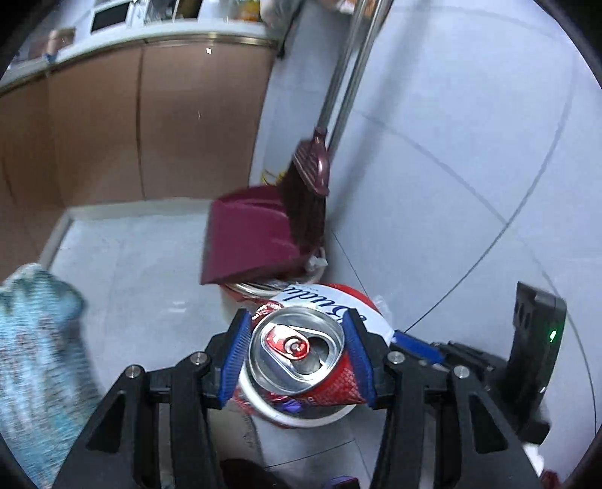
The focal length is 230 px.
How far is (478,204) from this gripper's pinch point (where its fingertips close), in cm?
27.7

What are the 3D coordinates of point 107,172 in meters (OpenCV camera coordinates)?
(-0.759, -0.325, 0.646)

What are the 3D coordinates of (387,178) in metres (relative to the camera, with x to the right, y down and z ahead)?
(0.170, -0.141, 0.394)

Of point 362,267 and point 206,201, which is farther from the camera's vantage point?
point 206,201

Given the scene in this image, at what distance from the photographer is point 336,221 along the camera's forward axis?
0.578 meters

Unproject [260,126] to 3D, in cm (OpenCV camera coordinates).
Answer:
(-13.3, -46.4, 74.5)

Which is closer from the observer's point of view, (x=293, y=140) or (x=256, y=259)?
(x=256, y=259)

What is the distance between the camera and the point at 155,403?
6.1 centimetres

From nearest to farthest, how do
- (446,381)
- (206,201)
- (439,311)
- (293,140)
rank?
(446,381), (439,311), (293,140), (206,201)

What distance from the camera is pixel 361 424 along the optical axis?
18.42 inches

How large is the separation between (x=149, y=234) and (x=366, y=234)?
2.710 feet

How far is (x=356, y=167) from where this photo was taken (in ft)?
1.582

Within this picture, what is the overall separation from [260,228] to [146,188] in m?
0.628

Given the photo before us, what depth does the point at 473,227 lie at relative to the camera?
0.241 metres

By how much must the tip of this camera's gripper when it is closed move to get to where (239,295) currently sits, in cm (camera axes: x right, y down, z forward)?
(-11.6, 4.9, 31.7)

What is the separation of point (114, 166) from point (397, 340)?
1.023 m

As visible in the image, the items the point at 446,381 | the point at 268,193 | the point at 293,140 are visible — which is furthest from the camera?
the point at 293,140

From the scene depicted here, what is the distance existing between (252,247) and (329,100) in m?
0.327

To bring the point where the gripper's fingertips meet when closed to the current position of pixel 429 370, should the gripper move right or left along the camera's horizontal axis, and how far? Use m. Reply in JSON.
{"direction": "right", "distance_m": 0.052}

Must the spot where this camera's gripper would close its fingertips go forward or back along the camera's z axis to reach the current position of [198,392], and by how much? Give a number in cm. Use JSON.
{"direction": "back", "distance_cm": 7.0}

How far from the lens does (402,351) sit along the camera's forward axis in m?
0.160

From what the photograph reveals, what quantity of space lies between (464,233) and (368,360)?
0.277 m

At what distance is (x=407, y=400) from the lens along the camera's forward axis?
5.5 cm

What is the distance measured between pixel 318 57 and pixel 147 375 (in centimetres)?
71.2

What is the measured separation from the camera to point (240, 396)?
0.327 metres

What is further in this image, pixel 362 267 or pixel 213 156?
pixel 213 156

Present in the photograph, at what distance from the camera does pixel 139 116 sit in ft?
1.826
